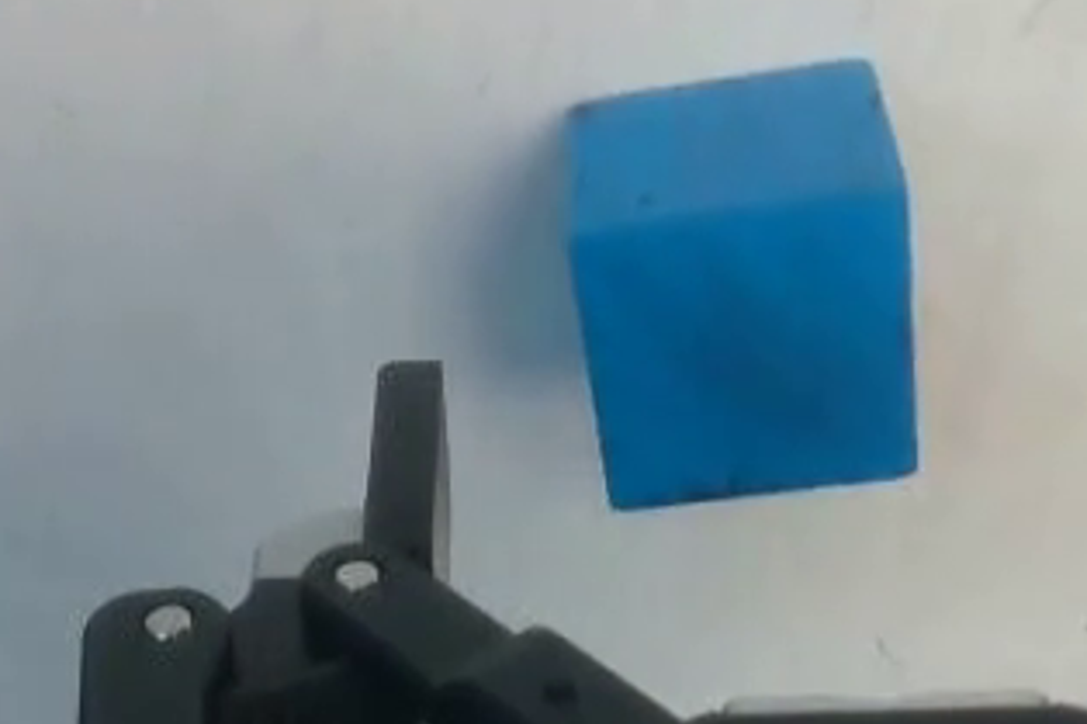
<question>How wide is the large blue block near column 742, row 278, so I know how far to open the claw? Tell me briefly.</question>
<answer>Something like 4.9 centimetres.</answer>
